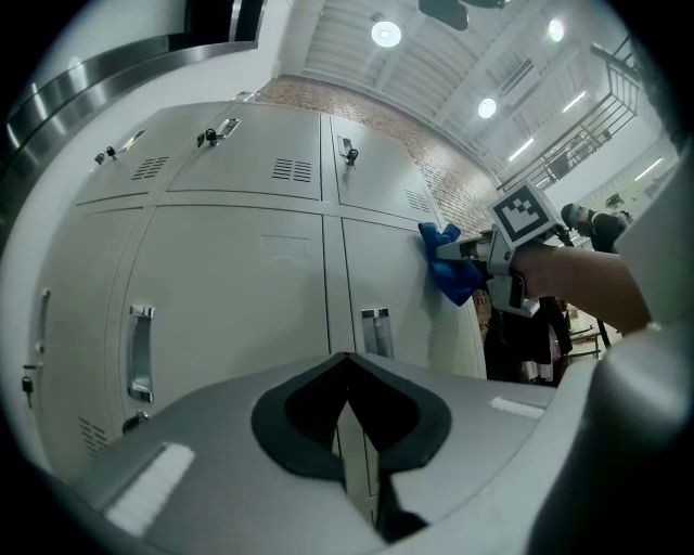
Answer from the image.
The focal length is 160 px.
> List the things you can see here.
There are metal lockers with keys and handles, a blue cloth, grippers, a person's arm, a brick wall, ceiling lights and a railing.
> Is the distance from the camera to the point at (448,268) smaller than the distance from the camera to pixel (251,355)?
No
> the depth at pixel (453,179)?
About 80.8 inches
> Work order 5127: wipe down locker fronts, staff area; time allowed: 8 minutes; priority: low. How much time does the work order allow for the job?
8 minutes
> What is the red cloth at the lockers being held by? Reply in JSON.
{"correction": "The cloth is blue, not red.", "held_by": "a hand-held gripper with a black and white square marker on it"}
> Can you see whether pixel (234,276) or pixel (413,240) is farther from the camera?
Pixel (413,240)
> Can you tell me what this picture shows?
A wide-angle view from a gripper shows pale metal lockers while a second gripper, near a person's arm, holds a blue cloth against them.
